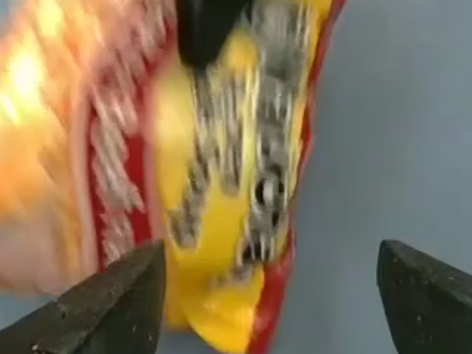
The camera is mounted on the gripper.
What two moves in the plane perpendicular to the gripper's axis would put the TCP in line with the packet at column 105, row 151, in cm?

left: 4.1 / up: 2.1

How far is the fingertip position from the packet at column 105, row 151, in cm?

4.8

